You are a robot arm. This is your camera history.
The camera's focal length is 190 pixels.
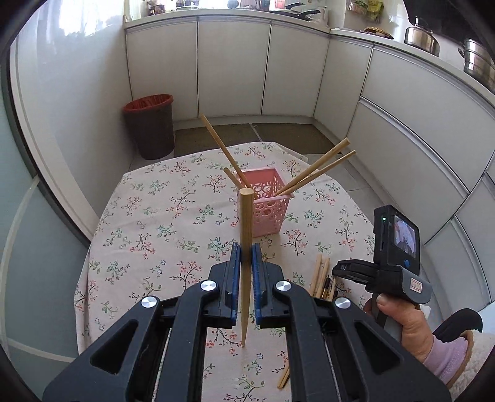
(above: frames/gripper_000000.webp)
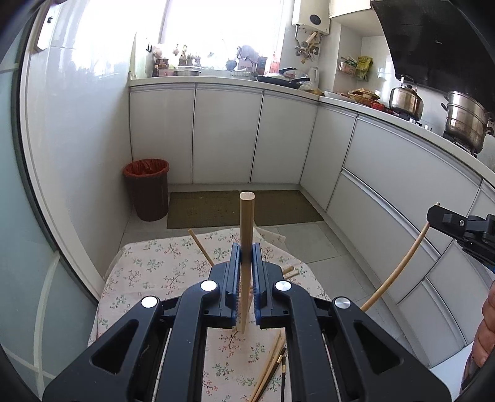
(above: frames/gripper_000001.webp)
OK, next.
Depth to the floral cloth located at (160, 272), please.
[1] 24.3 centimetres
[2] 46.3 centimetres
[2]
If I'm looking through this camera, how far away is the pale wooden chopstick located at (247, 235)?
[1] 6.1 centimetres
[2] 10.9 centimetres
[2]
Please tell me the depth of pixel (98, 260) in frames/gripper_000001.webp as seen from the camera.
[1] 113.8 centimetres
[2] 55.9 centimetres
[2]
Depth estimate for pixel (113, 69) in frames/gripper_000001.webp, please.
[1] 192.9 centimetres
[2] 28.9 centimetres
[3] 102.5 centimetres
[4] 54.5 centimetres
[4]
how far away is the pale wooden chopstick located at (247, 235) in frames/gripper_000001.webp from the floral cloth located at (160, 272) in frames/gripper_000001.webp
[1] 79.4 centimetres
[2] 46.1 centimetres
[2]
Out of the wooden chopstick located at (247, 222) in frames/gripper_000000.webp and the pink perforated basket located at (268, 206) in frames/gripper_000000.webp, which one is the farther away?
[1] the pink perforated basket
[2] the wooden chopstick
[1]
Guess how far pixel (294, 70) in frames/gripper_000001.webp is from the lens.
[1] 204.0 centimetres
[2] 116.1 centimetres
[2]
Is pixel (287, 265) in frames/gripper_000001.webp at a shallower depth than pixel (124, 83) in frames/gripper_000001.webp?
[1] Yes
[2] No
[1]
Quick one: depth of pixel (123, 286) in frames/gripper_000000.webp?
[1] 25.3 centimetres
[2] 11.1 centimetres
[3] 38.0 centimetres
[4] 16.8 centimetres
[1]
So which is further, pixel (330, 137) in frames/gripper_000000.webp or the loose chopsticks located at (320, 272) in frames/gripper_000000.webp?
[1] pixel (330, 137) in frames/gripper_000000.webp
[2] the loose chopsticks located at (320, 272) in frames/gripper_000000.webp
[1]
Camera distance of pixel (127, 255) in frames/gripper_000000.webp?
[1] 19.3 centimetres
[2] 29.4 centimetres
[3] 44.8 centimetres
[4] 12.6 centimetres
[2]
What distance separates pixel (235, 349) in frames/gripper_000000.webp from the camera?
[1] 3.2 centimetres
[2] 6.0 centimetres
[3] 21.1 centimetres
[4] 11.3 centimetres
[3]
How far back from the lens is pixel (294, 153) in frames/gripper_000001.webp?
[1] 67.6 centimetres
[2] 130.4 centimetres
[2]
